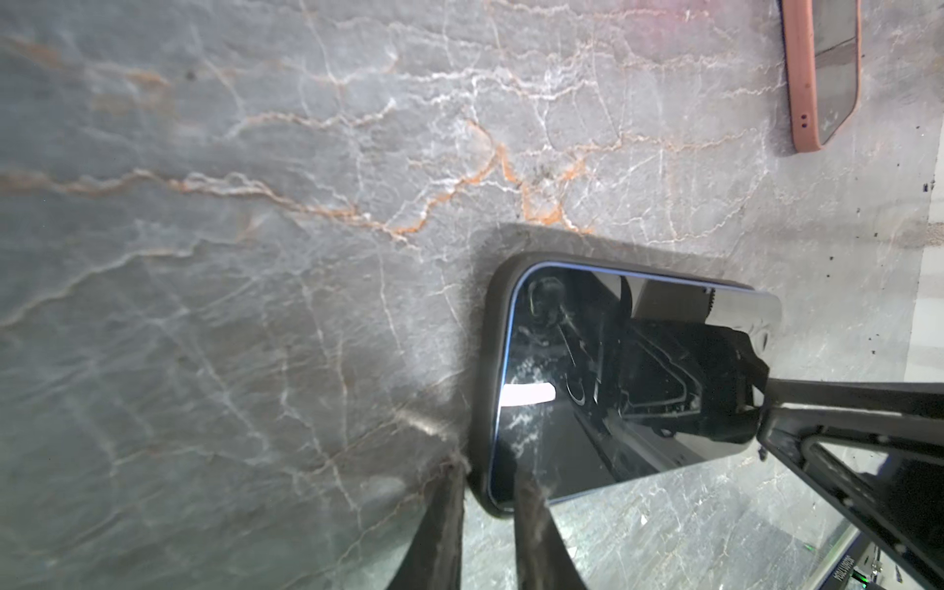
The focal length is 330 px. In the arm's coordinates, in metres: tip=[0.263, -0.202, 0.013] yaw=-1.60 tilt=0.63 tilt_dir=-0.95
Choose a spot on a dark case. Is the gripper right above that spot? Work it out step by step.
Dark case: pixel (486, 382)
Going straight down, the gripper lands at: (480, 481)
Gap right in the image: about 0.003 m
Gap up in the image: about 0.026 m
Image right, in the arm's axes = (cos(yaw), sin(yaw)) = (cos(-1.60), sin(-1.60)) = (-0.029, -1.000)
Image up, in the arm's axes = (-sin(yaw), cos(yaw)) = (1.000, -0.029)
Move = gap right * image right + gap up * image up = 0.003 * (-0.029, -1.000) + 0.026 * (1.000, -0.029) = (0.026, -0.004) m
Goal = tip + move = (0.263, -0.202) + (0.026, -0.004) = (0.289, -0.206) m
Distance to move = sqrt(0.026^2 + (-0.004)^2) = 0.026 m
Lined up (within 0.02 m)? 0.026 >= 0.02, so no
